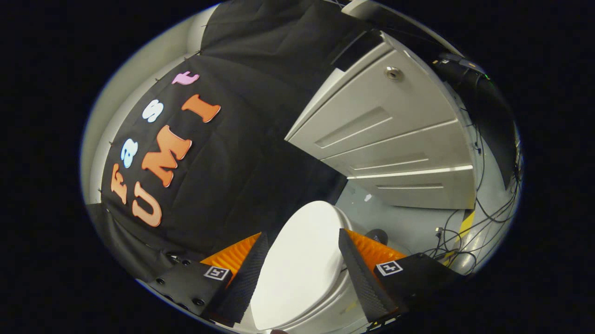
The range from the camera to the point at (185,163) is 28.9 inches.
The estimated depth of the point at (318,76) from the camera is 39.3 inches.
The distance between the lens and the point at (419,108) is 4.1 inches.
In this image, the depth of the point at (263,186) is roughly 35.9 inches.
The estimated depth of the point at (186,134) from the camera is 28.9 inches.
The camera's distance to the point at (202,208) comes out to 30.5 inches.
